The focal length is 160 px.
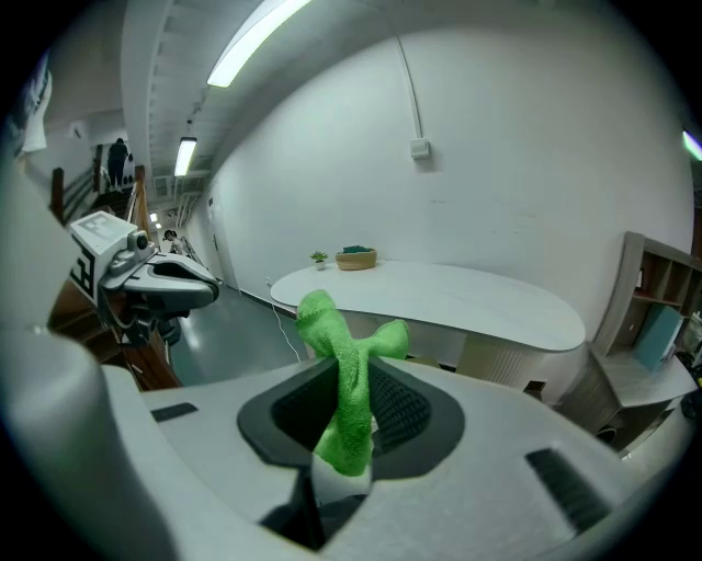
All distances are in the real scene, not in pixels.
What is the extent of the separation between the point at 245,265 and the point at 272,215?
3.828ft

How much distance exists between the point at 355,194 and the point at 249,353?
1.549 meters

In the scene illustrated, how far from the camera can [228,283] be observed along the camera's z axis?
297.1cm

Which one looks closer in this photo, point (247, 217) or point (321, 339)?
point (321, 339)

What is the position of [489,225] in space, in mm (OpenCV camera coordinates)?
(632, -234, 613)

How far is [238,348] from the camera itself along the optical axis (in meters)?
1.303

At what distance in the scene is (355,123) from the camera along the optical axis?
30.67 inches

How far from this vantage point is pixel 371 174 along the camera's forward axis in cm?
85.1

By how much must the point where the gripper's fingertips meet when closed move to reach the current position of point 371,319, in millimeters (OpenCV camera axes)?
(60, 69, 345)

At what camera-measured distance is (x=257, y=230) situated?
171.5cm

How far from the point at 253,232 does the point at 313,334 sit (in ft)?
6.851

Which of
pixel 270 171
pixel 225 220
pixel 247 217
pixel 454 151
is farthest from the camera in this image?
pixel 225 220

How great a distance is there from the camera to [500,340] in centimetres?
28.0

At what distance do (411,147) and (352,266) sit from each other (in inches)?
26.23

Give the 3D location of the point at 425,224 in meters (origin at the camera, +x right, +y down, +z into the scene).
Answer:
(0.372, -0.266, 0.785)

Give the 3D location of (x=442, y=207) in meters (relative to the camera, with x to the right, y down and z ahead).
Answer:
(0.440, -0.333, 0.712)

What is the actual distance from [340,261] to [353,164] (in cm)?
59.9

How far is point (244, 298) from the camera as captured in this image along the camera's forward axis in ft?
7.975

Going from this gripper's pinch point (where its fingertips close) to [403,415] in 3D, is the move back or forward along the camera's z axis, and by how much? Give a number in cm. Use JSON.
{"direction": "back", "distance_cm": 4.4}

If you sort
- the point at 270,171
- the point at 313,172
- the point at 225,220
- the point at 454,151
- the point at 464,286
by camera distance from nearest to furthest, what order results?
1. the point at 464,286
2. the point at 454,151
3. the point at 313,172
4. the point at 270,171
5. the point at 225,220

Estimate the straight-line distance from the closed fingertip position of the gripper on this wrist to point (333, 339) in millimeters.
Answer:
12

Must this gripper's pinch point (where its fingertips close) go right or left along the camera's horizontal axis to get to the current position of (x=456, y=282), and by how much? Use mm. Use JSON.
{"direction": "right", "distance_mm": 414}

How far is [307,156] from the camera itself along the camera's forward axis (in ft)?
3.408

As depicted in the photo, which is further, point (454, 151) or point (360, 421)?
point (454, 151)

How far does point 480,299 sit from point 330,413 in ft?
1.767

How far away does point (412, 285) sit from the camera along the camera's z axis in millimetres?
592

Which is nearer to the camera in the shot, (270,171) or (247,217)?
(270,171)
